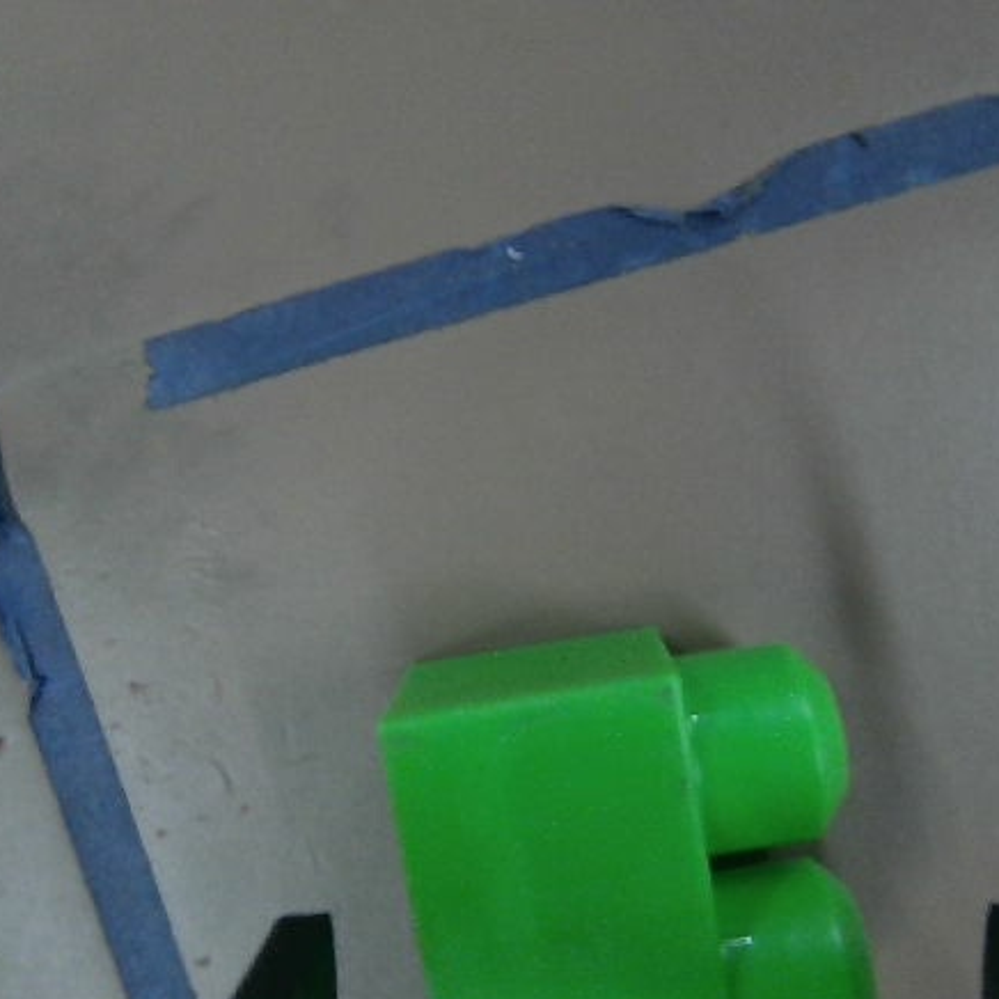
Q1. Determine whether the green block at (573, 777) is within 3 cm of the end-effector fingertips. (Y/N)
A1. N

